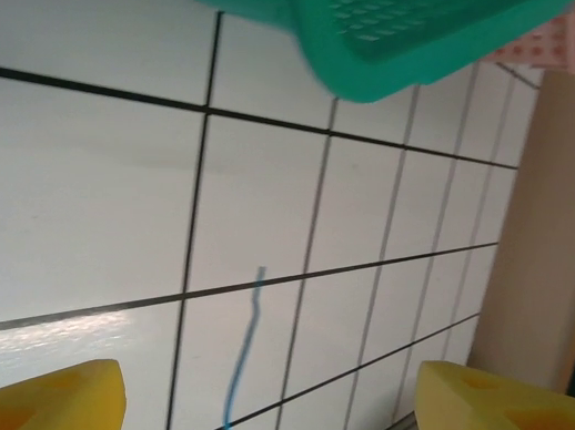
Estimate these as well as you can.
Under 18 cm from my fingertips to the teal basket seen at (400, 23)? Yes
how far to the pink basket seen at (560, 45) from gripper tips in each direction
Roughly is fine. Right 23 cm; up 4 cm; forward 30 cm
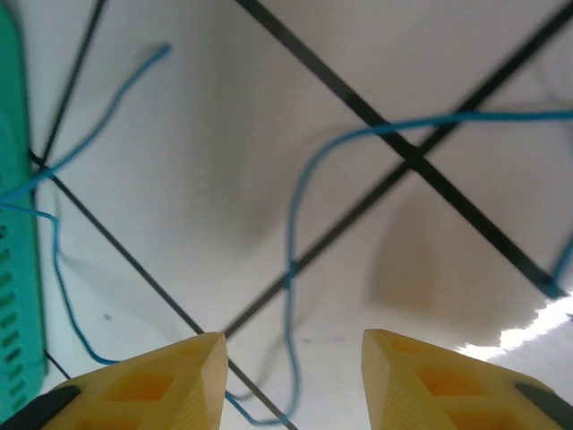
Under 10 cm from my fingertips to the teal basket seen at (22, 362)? No
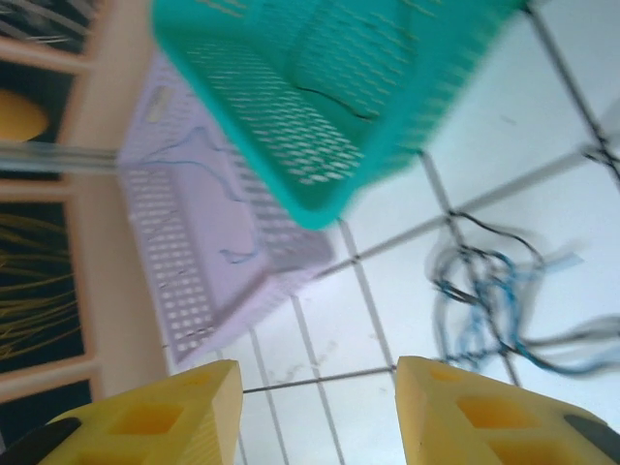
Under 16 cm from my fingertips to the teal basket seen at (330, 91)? No
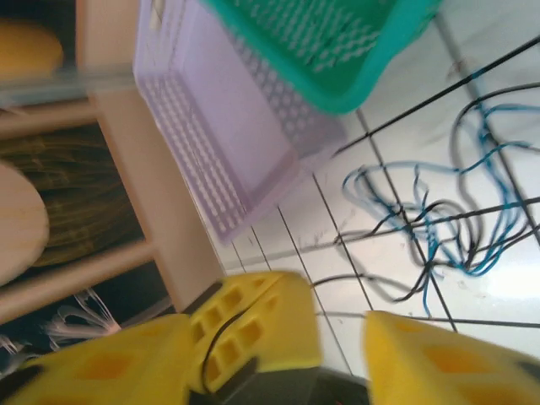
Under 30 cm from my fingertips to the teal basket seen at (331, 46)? Yes
